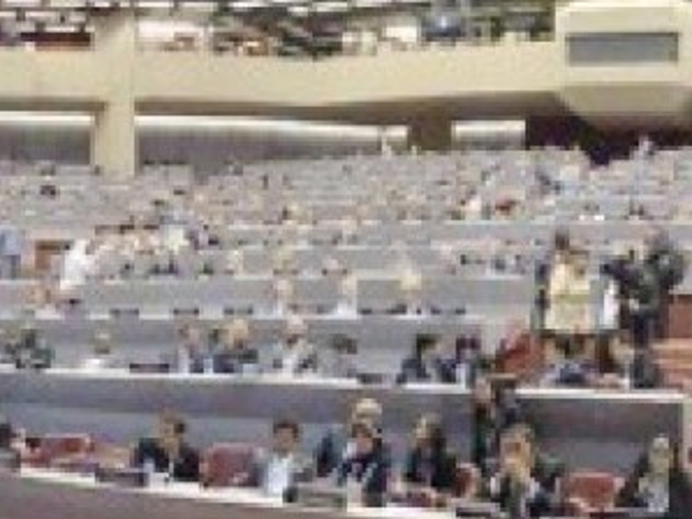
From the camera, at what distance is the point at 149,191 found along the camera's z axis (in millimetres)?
30491

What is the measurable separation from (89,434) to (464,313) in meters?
3.33

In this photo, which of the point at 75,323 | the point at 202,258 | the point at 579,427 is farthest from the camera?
the point at 202,258

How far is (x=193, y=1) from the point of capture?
39.5 metres

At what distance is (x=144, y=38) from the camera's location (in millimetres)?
40773

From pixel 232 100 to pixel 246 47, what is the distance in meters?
2.14

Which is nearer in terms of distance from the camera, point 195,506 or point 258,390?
point 195,506

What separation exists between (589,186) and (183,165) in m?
17.7

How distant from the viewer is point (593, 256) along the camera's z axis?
16.8 meters

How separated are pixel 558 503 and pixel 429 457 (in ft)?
4.56

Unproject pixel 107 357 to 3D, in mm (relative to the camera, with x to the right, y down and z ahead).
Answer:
(-1950, 812, 14170)

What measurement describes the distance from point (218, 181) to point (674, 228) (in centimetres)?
1483

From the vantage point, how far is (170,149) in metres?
42.9

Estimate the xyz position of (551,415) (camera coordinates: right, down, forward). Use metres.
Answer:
(1.19, 0.90, 9.83)

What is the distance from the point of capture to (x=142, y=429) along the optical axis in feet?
41.0

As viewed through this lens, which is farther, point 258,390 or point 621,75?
point 621,75

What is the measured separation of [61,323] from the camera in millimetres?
16593

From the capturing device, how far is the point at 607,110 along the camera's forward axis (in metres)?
35.8

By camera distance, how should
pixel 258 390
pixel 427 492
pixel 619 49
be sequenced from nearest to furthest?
1. pixel 427 492
2. pixel 258 390
3. pixel 619 49

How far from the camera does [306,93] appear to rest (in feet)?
129

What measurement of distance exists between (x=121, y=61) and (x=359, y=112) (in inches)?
226

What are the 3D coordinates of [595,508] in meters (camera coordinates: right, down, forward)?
(1.12, 1.11, 7.57)

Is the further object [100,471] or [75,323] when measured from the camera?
[75,323]
